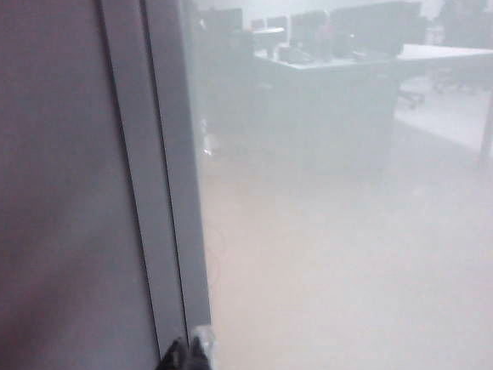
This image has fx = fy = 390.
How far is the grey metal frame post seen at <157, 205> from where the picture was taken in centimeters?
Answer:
33.2 cm
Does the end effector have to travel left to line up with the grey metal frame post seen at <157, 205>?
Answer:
yes
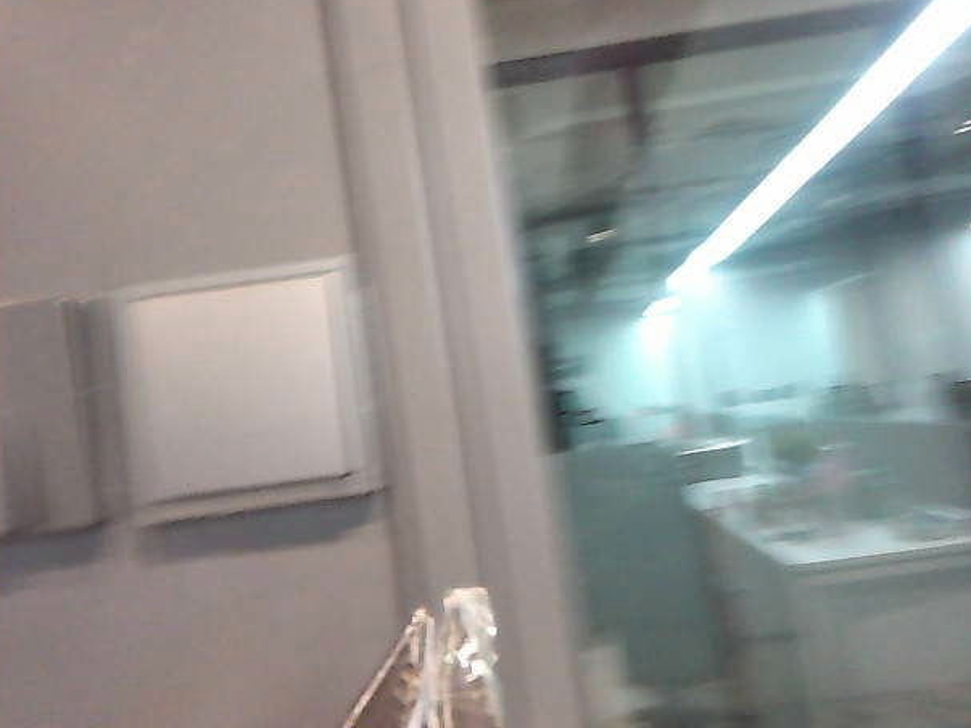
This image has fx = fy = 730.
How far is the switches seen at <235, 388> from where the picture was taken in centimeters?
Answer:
27.6 cm
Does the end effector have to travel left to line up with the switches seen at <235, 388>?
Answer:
yes
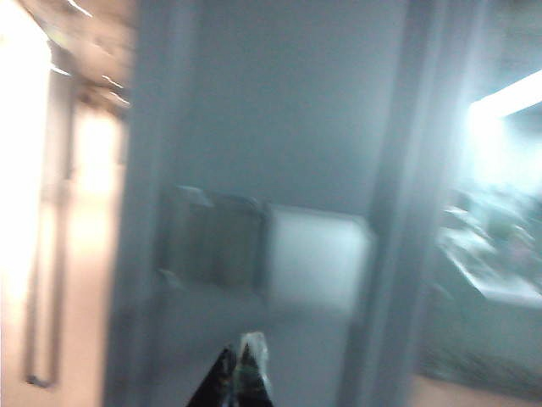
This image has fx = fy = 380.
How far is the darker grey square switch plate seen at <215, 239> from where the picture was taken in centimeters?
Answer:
37.4 cm
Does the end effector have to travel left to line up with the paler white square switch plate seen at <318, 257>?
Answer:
no
